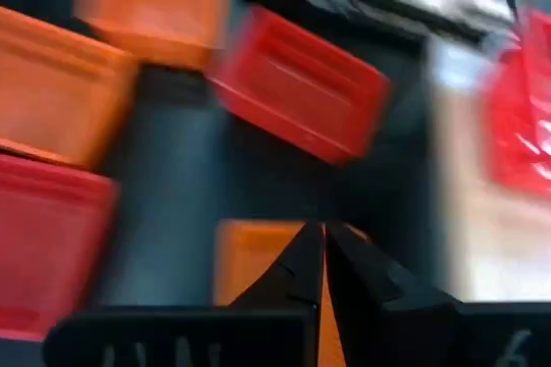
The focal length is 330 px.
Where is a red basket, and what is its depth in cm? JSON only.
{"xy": [43, 203], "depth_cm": 27.5}
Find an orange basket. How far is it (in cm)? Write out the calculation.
Pixel: (165, 30)
Endpoints: (100, 35), (220, 35)
Span in the image = 220 − 100 = 120 px
Physical span ≈ 10.9 cm
Depth = focal length × physical span / span in the image = 330 × 10.9 / 120 = 30.0 cm
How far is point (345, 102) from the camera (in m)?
0.399
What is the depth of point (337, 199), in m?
0.352
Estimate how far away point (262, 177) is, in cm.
33.9
